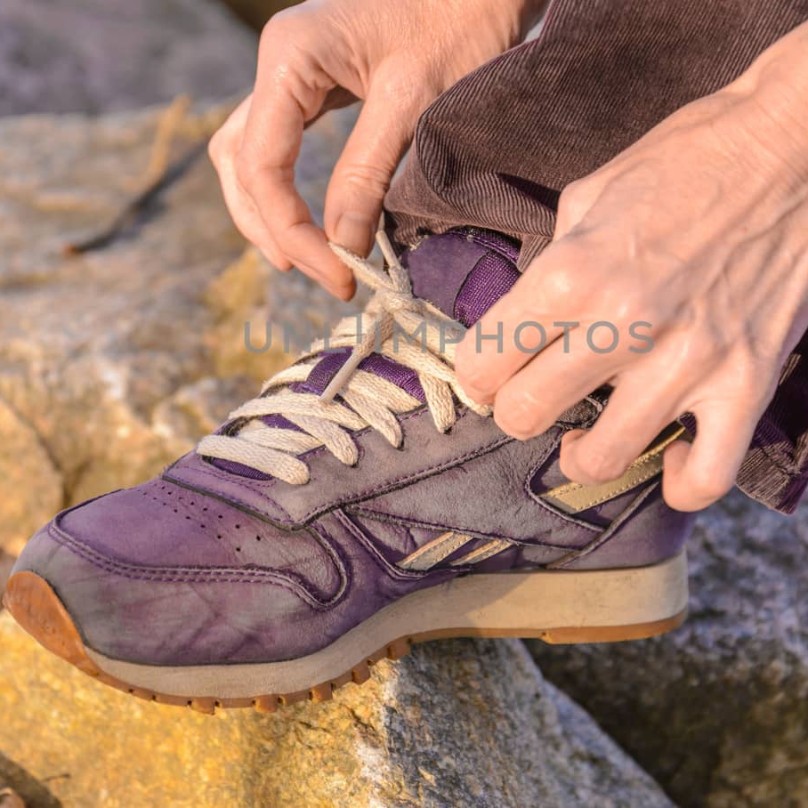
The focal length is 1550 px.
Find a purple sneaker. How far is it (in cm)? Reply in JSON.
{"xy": [352, 520], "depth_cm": 59.9}
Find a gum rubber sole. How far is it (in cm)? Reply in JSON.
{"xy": [70, 646], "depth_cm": 55.7}
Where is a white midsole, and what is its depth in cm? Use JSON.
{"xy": [440, 612], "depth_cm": 61.7}
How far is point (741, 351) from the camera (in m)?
0.521
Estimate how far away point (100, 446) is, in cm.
76.2
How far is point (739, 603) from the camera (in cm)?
74.1
